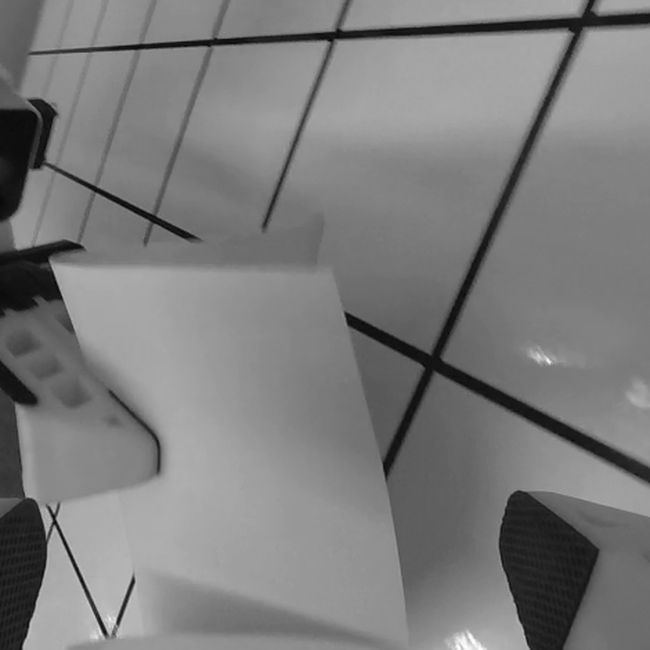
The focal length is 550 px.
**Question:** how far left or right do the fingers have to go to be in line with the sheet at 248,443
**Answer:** 0.5cm left

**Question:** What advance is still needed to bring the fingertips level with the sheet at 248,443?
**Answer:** 3.4cm

